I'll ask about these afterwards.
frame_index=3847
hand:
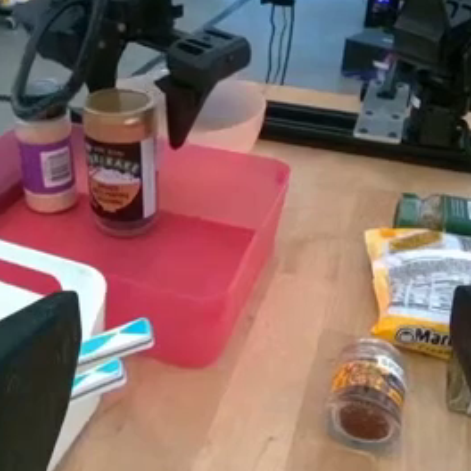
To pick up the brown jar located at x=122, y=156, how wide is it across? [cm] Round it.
5
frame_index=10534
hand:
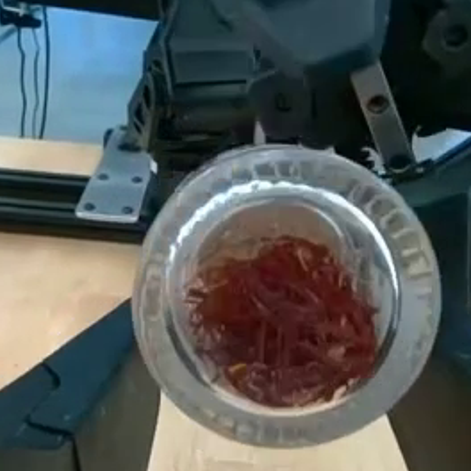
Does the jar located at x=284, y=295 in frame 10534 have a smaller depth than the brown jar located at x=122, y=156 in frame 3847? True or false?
true
